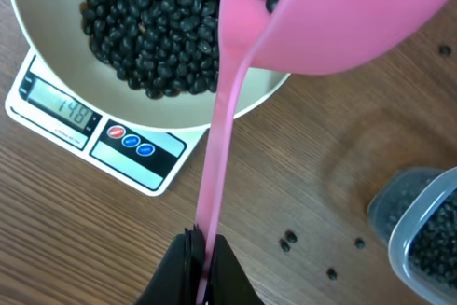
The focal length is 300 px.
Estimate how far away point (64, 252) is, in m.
0.298
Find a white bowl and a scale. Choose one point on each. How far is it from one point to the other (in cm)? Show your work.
White bowl: pixel (48, 0), depth ~ 17.8 cm
Scale: pixel (141, 156), depth ~ 26.3 cm
Difference across the image ~ 10.5 cm
Depth difference = 26.3 - 17.8 = 8.5 cm
Total distance = sqrt(difference across the image**2 + depth difference**2) = sqrt(10.5**2 + 8.5**2) = 13.5 cm
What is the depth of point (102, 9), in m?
0.201
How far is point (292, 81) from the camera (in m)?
0.279
